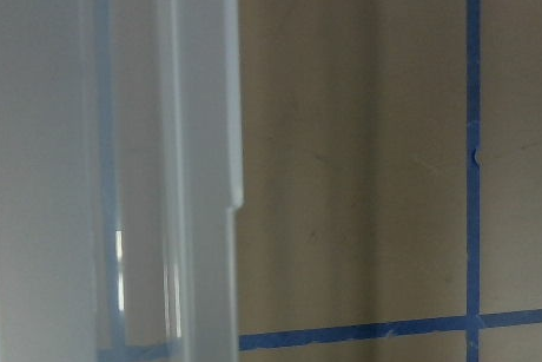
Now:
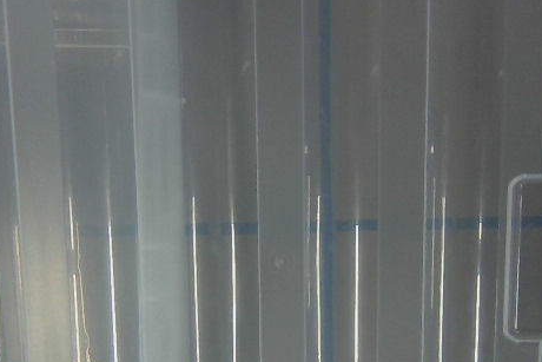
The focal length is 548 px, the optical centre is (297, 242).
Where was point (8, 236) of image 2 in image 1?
out of view
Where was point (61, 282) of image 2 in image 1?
out of view
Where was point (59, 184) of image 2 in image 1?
out of view
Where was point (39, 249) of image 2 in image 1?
out of view
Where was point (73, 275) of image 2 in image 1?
out of view
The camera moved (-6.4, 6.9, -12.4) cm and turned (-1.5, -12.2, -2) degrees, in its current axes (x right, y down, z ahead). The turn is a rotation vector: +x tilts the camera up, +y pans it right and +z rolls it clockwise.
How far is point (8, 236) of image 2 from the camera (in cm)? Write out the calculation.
Same point in image 1: out of view, so can't triangulate
Depth by eye ≈ 45.4 cm
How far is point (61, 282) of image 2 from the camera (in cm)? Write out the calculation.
Same point in image 1: out of view, so can't triangulate
Depth by eye ≈ 46.1 cm
